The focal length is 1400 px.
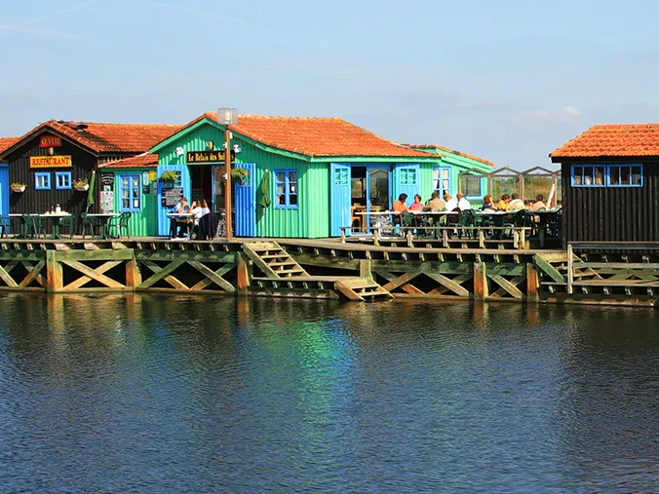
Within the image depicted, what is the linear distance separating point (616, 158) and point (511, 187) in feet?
58.7

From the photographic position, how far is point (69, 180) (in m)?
44.4

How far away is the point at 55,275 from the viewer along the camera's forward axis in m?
40.3

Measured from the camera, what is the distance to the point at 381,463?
1716cm

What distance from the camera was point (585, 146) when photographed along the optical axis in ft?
109

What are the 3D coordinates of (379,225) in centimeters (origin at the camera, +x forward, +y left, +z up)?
(3722, -133, 57)

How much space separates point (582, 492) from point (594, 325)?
13466mm

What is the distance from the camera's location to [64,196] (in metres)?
44.6

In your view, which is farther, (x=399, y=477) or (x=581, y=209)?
(x=581, y=209)

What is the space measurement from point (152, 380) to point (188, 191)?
678 inches

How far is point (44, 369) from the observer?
2576cm

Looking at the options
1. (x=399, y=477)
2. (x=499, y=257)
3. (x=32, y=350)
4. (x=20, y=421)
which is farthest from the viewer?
(x=499, y=257)

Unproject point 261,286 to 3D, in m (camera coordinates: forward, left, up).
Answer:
(37.29, 1.73, -1.04)

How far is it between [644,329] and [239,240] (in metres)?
13.6

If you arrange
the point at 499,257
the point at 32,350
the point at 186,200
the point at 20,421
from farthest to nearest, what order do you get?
the point at 186,200 → the point at 499,257 → the point at 32,350 → the point at 20,421

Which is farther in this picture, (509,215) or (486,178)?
(486,178)

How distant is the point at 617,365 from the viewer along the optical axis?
23296mm

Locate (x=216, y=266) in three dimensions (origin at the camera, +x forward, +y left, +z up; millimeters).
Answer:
(38439, 2966, -521)

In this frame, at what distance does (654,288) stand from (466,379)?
33.2 feet

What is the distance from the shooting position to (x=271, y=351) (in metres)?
26.9

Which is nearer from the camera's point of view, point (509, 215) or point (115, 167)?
point (509, 215)

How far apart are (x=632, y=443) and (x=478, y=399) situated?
3.69 meters

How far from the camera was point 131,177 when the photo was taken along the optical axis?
42.2 metres
